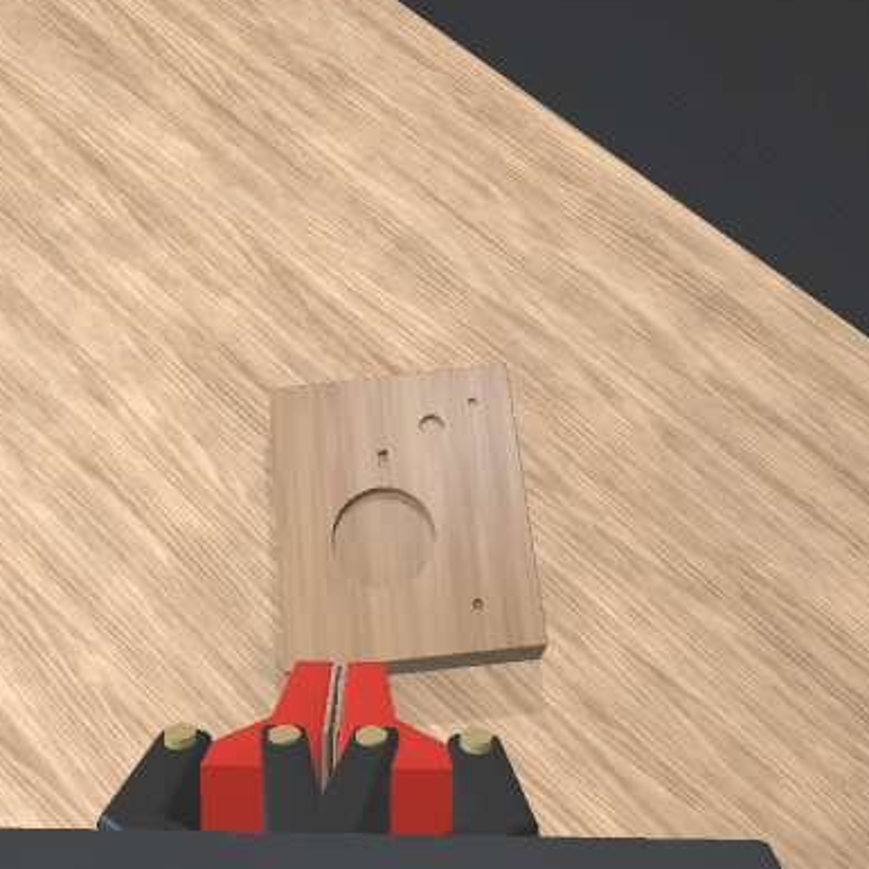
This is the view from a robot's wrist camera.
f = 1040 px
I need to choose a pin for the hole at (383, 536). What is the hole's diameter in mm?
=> 48
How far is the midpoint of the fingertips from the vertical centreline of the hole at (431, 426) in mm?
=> 158
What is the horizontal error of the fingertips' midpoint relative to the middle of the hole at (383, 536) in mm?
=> 104
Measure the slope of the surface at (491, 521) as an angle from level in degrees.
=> 0
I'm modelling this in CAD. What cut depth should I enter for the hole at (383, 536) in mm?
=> 9
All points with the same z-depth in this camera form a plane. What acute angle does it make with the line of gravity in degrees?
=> 70
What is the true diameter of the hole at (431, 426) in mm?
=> 12
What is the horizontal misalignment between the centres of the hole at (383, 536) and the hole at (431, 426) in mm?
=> 58
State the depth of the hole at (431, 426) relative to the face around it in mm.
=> 5
